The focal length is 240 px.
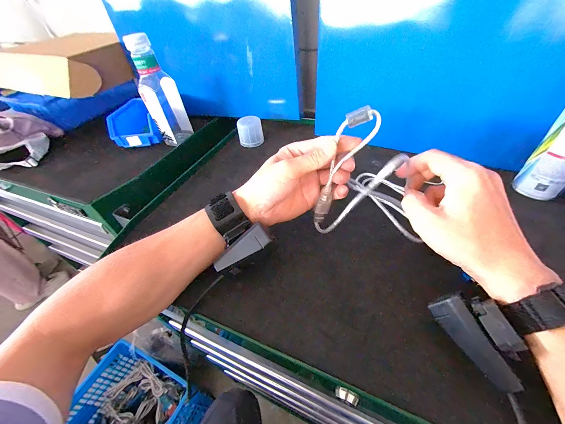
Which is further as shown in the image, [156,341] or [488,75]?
[156,341]

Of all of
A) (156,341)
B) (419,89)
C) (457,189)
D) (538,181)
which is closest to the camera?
(457,189)

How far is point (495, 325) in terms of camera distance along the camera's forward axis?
0.176 meters

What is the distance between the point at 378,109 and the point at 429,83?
0.306 feet

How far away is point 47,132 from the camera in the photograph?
0.592m

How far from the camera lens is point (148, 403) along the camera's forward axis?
80.4 centimetres

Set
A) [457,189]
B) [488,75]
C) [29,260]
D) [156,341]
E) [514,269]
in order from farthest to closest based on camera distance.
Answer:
1. [29,260]
2. [156,341]
3. [488,75]
4. [457,189]
5. [514,269]

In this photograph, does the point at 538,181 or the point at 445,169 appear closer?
the point at 445,169

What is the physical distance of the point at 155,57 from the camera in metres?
0.458

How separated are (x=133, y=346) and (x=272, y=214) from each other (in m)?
0.880

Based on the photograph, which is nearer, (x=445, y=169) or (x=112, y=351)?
(x=445, y=169)

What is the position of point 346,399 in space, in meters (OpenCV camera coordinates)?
(0.057, 0.167, 0.212)

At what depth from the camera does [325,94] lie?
464 millimetres

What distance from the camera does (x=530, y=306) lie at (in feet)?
0.549

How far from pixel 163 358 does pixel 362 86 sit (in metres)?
1.027

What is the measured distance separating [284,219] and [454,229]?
0.556ft

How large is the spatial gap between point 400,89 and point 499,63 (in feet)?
0.472

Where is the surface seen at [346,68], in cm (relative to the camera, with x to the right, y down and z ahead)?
(12.1, -26.9, 44.7)

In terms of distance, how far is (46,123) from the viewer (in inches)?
22.67

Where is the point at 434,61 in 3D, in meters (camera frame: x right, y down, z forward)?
(0.271, -0.268, 0.425)

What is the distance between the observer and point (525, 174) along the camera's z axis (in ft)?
1.089

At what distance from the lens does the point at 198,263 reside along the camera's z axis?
0.262m

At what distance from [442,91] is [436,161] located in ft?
1.018
